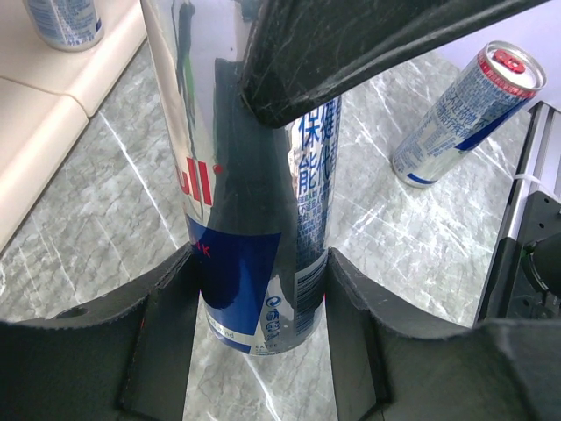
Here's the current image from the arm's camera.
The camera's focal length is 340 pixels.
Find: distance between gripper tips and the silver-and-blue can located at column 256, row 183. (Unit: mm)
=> 63
